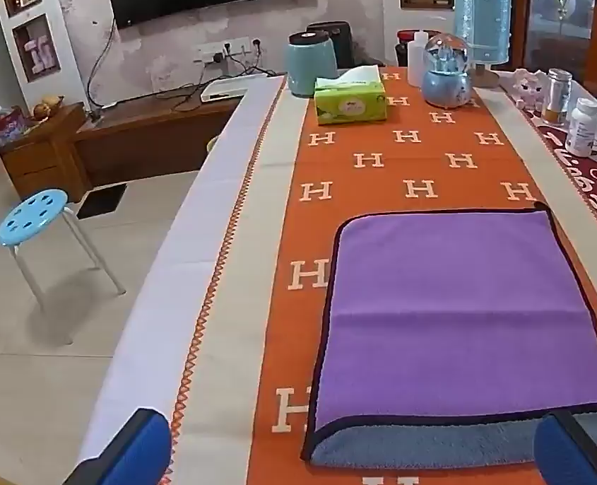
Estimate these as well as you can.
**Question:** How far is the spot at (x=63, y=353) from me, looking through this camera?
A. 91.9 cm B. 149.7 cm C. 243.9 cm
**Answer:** B

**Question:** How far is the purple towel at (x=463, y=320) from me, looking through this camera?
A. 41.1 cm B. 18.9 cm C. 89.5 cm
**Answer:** A

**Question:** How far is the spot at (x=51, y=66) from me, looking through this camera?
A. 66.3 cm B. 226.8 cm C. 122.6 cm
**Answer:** B

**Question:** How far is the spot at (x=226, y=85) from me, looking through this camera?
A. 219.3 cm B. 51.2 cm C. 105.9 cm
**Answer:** A

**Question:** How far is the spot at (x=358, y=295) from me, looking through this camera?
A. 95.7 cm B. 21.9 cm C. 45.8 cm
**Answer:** C

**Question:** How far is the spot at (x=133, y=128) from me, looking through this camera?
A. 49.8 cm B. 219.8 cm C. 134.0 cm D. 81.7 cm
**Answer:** B

